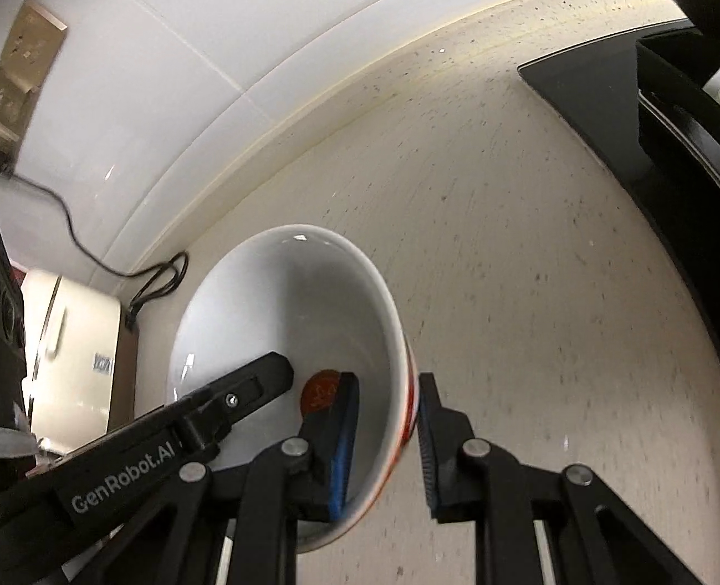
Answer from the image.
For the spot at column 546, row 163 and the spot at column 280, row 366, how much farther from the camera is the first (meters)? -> Around 0.049 meters.
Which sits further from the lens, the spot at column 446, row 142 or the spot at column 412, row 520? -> The spot at column 446, row 142.
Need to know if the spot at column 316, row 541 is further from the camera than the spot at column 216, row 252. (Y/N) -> N.
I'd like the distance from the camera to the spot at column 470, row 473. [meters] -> Around 0.068 meters.
